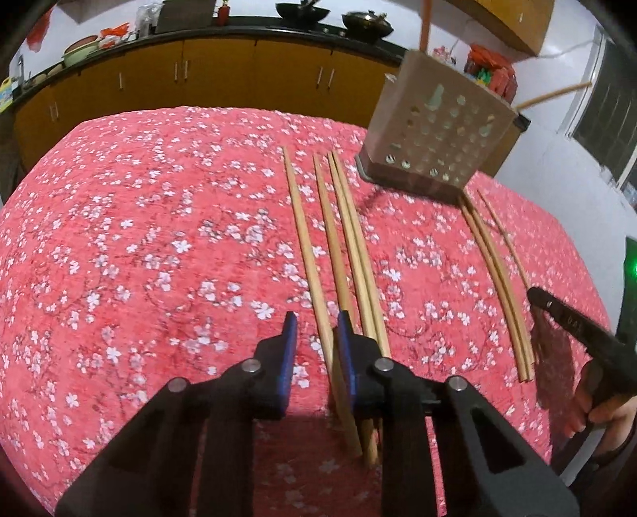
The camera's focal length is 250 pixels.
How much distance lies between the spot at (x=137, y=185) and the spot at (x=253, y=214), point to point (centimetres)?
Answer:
Between the spot at (x=137, y=185) and the spot at (x=253, y=214), the distance is 11.6 cm.
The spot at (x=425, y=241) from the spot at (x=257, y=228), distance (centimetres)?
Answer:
The spot at (x=425, y=241) and the spot at (x=257, y=228) are 14.1 cm apart.
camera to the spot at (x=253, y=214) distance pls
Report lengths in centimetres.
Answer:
The camera sees the spot at (x=253, y=214) at a depth of 17.3 cm.
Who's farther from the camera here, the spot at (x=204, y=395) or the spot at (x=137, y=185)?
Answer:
As for the spot at (x=204, y=395) and the spot at (x=137, y=185), the farther away is the spot at (x=137, y=185).
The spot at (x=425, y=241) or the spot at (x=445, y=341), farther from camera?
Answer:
Given the spot at (x=425, y=241) and the spot at (x=445, y=341), the farther one from the lens is the spot at (x=425, y=241).
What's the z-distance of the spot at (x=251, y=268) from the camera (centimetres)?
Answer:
The distance between the lens and the spot at (x=251, y=268) is 14.6 cm.
